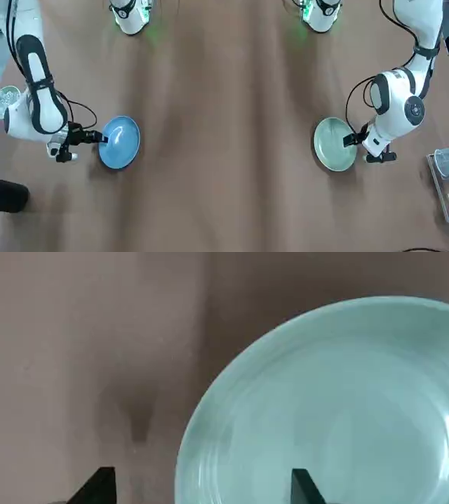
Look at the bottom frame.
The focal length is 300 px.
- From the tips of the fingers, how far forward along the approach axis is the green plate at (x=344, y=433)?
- 0.016 metres
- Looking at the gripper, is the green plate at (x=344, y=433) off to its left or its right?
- right
